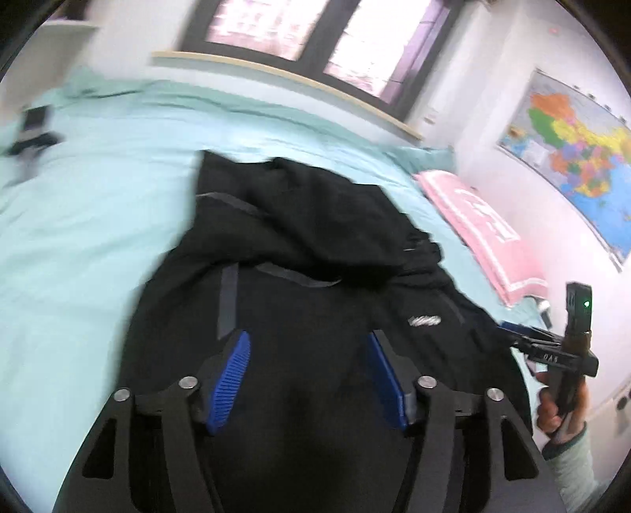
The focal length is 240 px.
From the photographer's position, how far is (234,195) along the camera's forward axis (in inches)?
11.58

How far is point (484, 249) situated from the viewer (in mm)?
652

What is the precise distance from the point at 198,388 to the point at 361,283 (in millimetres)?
262

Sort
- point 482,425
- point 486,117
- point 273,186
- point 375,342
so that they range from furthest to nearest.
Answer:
point 486,117 > point 273,186 > point 375,342 > point 482,425

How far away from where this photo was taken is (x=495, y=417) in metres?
0.047

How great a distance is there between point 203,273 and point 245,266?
47mm

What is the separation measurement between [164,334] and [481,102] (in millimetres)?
1499

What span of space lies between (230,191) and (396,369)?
294mm

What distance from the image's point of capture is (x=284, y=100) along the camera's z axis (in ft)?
2.719

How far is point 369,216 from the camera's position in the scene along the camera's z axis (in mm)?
319

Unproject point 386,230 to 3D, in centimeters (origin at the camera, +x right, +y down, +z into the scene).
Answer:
(10.2, -5.4, 31.9)

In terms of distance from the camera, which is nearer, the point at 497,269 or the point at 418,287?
the point at 418,287

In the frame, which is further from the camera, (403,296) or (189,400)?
(403,296)

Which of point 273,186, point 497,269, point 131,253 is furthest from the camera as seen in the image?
point 497,269

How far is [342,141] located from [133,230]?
0.927m

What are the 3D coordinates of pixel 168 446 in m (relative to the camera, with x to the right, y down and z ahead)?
(-0.036, 0.045, 0.041)

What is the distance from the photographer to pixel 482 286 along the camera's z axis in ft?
1.861

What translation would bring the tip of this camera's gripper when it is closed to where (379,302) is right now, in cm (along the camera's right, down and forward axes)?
(8.7, 0.8, 17.3)

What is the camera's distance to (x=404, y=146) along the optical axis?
1.086 meters

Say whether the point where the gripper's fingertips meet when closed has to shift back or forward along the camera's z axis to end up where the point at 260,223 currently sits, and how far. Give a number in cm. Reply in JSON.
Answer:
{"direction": "forward", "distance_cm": 13.9}

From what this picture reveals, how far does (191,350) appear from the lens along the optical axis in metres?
0.166

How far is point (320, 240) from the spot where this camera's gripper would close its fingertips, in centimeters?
15.6

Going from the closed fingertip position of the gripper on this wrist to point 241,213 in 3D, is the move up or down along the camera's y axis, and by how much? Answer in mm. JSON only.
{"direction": "up", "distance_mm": 100}

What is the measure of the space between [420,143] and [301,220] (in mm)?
1183

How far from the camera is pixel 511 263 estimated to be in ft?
1.968

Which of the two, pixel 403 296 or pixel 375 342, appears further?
pixel 403 296

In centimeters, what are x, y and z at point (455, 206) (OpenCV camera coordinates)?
(55.2, -24.2, 79.7)
